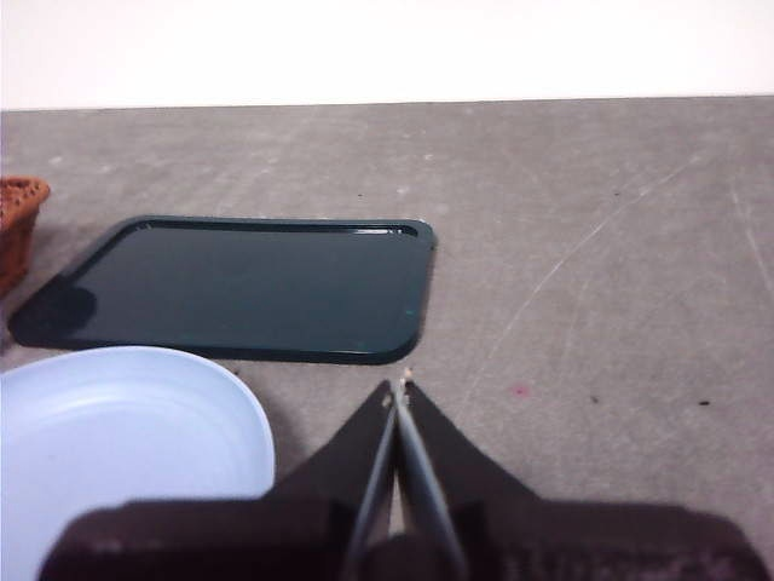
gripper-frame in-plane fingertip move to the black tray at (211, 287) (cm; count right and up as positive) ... (-12.8, -6.3)
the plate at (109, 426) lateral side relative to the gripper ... left
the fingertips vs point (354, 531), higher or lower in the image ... higher
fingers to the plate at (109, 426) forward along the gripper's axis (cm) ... 13.9
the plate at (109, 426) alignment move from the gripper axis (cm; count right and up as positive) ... (-15.2, -10.0)
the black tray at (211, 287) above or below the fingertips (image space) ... above
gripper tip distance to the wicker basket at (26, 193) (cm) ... 38.1
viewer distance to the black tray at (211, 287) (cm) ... 37.6
